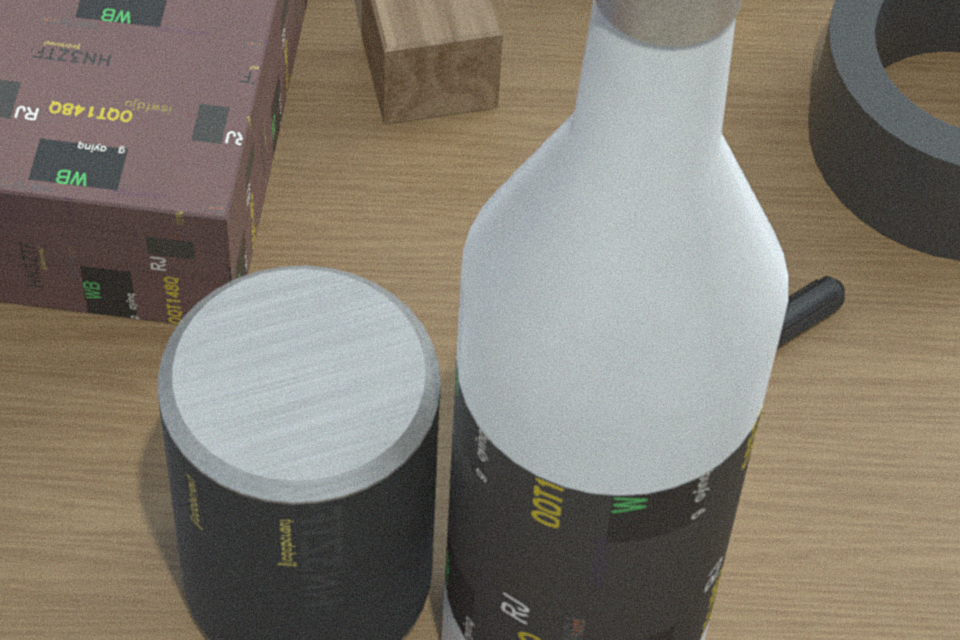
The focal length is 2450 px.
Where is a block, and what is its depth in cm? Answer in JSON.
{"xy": [432, 56], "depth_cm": 80.4}
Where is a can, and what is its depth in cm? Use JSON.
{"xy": [302, 457], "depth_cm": 62.6}
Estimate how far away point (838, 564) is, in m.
0.74
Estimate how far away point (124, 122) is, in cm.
74.8
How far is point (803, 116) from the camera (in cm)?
83.8
